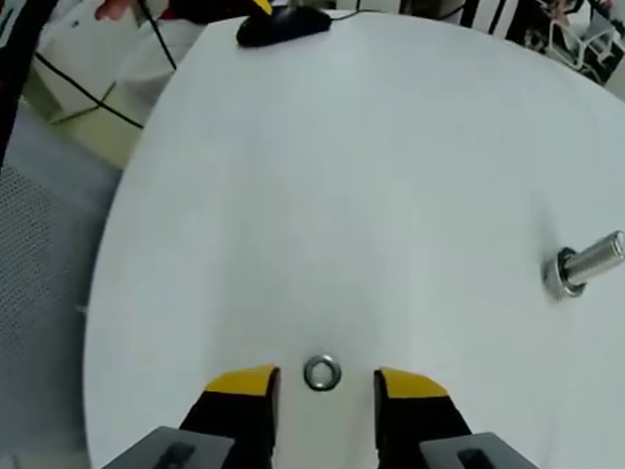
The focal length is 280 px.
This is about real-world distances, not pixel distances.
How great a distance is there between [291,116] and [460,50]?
0.240 m

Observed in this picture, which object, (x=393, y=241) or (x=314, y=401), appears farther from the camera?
(x=393, y=241)

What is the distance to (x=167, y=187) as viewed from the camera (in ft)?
0.585

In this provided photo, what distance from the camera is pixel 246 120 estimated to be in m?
0.201

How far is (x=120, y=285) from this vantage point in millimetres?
149

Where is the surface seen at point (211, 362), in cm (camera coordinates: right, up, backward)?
(-5.3, -6.6, -13.0)

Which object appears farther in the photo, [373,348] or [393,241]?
[393,241]

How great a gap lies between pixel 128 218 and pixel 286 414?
162 millimetres

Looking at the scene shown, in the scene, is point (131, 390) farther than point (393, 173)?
No

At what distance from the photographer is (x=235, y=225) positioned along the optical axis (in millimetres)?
163

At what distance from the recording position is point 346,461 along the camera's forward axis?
106 mm

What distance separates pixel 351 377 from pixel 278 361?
0.037 m

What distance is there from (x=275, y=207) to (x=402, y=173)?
0.084 m

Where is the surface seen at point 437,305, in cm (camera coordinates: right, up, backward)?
(6.7, -3.7, -13.8)

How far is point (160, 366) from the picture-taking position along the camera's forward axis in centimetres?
12.9

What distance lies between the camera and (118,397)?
11.9cm

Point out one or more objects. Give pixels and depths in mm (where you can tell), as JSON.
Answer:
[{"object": "small steel washer", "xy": [321, 372], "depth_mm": 127}, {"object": "upright bolt", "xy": [584, 263]}]

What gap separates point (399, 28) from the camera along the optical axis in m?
0.270
